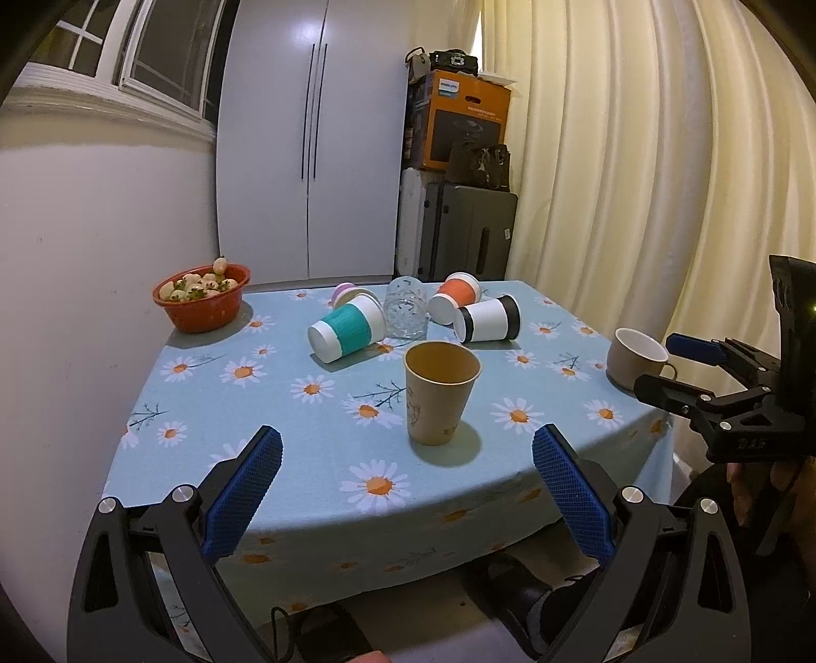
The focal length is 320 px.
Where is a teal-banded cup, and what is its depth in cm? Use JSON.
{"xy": [347, 335], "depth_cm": 39.4}
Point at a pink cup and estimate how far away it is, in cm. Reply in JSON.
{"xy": [347, 295], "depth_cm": 44.6}
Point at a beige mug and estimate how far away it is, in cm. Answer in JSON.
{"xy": [635, 358], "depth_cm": 36.3}
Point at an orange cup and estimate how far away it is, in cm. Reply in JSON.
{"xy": [455, 297], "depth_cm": 51.5}
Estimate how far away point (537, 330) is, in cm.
54.7
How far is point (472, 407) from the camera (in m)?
0.36
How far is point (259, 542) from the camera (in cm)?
20.4
